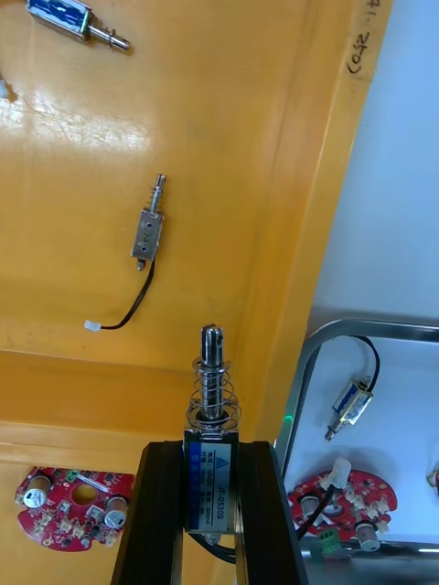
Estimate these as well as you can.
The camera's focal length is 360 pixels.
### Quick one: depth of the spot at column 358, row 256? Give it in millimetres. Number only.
253

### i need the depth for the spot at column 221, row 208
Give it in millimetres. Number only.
235

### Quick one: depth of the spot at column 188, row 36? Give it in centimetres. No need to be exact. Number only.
20

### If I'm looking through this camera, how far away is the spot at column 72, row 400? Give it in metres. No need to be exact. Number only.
0.22

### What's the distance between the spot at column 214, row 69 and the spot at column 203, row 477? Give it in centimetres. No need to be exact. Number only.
21

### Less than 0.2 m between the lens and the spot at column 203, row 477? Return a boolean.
true

